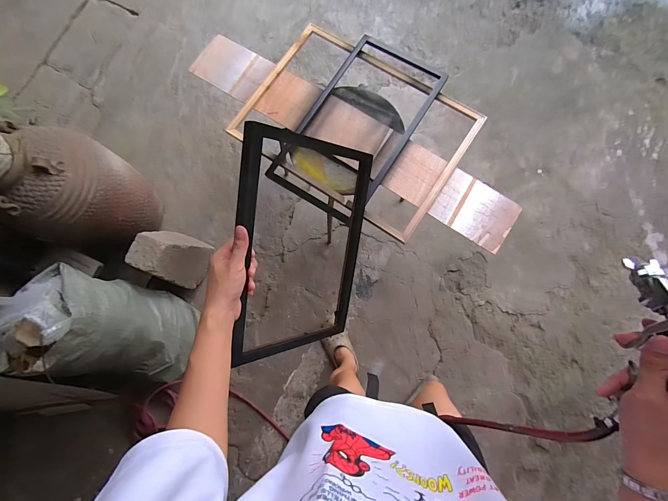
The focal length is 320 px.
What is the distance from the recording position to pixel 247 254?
47.0cm

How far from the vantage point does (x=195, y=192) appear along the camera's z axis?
4.686ft

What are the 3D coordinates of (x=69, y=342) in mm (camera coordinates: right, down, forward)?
(-672, 233, 800)

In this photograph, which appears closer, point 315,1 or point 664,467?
point 664,467

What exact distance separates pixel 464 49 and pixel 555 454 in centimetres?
180.6

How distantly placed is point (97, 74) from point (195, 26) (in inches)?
21.01

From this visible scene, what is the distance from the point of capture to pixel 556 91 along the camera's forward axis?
4.632 ft

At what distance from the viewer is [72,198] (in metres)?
0.949

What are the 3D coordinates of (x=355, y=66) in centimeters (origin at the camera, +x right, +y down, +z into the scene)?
(10.0, -87.0, 148.7)

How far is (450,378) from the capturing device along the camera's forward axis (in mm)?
1292

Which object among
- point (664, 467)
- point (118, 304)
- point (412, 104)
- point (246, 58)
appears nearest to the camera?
point (664, 467)

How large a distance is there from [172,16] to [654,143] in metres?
2.341

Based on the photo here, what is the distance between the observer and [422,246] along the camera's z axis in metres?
1.383

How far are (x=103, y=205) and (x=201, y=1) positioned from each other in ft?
4.106

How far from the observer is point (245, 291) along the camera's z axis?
484 mm

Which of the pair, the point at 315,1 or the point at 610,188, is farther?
the point at 315,1

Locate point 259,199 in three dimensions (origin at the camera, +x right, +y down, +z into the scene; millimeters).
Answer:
(-326, -223, 1388)

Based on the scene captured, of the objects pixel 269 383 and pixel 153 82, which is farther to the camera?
pixel 153 82

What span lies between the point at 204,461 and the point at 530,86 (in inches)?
70.66

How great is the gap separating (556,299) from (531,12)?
1.371 metres

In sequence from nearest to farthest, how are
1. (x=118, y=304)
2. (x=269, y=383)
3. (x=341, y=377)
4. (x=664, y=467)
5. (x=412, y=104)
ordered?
(x=664, y=467) < (x=341, y=377) < (x=118, y=304) < (x=269, y=383) < (x=412, y=104)

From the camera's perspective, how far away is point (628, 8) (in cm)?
150.9

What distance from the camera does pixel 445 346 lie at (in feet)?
4.311
